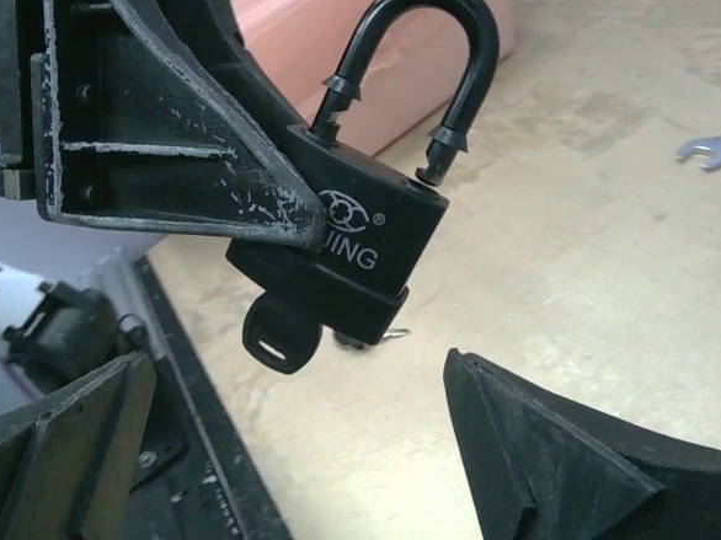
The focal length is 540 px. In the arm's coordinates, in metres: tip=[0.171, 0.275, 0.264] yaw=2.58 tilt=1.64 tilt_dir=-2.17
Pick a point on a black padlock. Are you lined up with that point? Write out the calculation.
Black padlock: pixel (334, 287)
Where the gripper would land if it went straight down: below the picture
Gap right in the picture ≈ 0.011 m
Gap up in the picture ≈ 0.018 m
Picture right, in the arm's axes = (cos(yaw), sin(yaw)) = (cos(2.58), sin(2.58)) = (-0.846, 0.533)
Picture up, in the arm's axes = (-sin(yaw), cos(yaw)) = (-0.533, -0.846)
Move = gap right × picture right + gap up × picture up = 0.011 × (-0.846, 0.533) + 0.018 × (-0.533, -0.846) = (-0.019, -0.009) m
Goal = tip + move = (0.171, 0.275) + (-0.019, -0.009) = (0.152, 0.266) m
Length of the move = √((-0.019)² + (-0.009)²) = 0.021 m
Lined up (within 0.02 m)? 0.021 ≥ 0.02, so no
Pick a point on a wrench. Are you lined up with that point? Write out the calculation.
Wrench: pixel (719, 146)
Where the gripper would land if it went straight down: below the picture
Gap right in the picture ≈ 0.252 m
Gap up in the picture ≈ 0.279 m
Picture right, in the arm's axes = (cos(yaw), sin(yaw)) = (cos(2.58), sin(2.58)) = (-0.846, 0.533)
Picture up, in the arm's axes = (-sin(yaw), cos(yaw)) = (-0.533, -0.846)
Move = gap right × picture right + gap up × picture up = 0.252 × (-0.846, 0.533) + 0.279 × (-0.533, -0.846) = (-0.362, -0.102) m
Goal = tip + move = (0.171, 0.275) + (-0.362, -0.102) = (-0.191, 0.173) m
Length of the move = √((-0.362)² + (-0.102)²) = 0.376 m
Lined up (within 0.02 m)? 0.376 ≥ 0.02, so no
